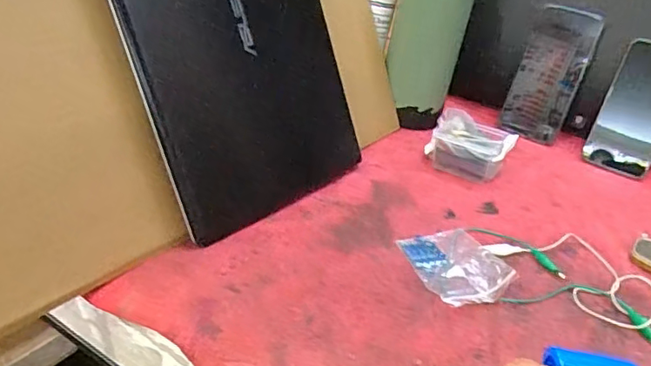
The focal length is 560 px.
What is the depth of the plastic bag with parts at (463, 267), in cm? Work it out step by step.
Opposite edges: (407, 238), (491, 303)
Actual size parallel to the image plane ~ 9.2 cm
Apparent size = sqrt((491 - 407)**2 + (303 - 238)**2) = 106 px
Distance = focal length * actual size / apparent size = 560 * 9.2 / 106 = 48.6 cm
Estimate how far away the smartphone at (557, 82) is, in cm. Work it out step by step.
Opposite edges: (575, 7), (526, 137)
Actual size parallel to the image plane ~ 18.2 cm
Apparent size = sqrt((575 - 526)**2 + (137 - 7)**2) = 139 px
Distance = focal length * actual size / apparent size = 560 * 18.2 / 139 = 73.3 cm
